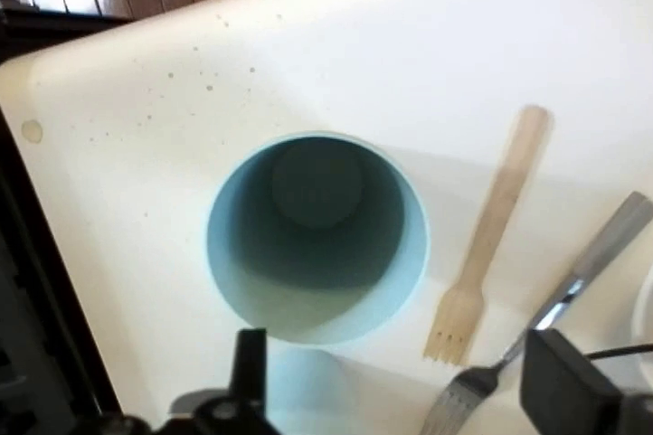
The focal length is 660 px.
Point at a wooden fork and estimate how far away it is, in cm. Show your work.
Pixel: (463, 301)
Opposite edges: (440, 360), (539, 107)
Size in the image = sqrt((539 - 440)^2 + (360 - 107)^2) = 272 px
Real size: about 15.7 cm
Distance from the camera = focal length * real size / size in the image = 660 * 15.7 / 272 = 38.1 cm
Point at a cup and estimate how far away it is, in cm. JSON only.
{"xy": [318, 229], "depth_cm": 38.5}
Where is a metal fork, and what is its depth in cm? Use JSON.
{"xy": [471, 387], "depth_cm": 41.4}
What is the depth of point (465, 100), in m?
0.355
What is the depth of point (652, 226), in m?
0.371
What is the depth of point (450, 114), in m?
0.358
